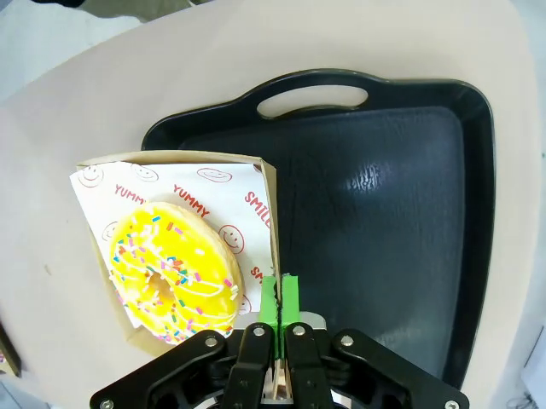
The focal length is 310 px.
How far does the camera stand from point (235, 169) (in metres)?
0.134

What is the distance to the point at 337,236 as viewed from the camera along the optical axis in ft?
0.855

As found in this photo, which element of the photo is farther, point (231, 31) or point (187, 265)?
point (231, 31)

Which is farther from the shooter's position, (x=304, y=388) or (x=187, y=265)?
(x=187, y=265)

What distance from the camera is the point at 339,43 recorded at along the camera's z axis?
219 millimetres

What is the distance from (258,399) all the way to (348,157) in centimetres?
20.4

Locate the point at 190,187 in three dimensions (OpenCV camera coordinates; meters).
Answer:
(-0.040, -0.011, 0.138)

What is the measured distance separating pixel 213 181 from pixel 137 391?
0.093 meters

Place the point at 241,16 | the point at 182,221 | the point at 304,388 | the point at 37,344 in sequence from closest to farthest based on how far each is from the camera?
the point at 304,388 → the point at 182,221 → the point at 241,16 → the point at 37,344

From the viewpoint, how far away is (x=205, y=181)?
137 millimetres

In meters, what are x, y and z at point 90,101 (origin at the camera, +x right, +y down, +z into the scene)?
(-0.186, -0.110, 0.257)

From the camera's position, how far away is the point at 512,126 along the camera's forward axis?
215 millimetres

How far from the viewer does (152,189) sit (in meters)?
0.139

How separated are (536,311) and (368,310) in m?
0.221

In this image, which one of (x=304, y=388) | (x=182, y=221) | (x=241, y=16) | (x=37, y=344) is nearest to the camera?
(x=304, y=388)

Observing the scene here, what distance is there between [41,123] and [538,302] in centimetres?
61.0

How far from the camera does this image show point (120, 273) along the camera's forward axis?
15.1 cm

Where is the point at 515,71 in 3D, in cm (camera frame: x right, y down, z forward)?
(21.6, -12.7, 19.9)

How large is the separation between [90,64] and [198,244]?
0.249 metres

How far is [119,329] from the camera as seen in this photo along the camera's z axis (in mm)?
334

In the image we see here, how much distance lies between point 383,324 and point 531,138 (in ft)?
0.765

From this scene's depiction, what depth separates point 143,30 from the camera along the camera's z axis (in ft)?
0.763

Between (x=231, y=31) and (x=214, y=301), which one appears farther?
(x=231, y=31)
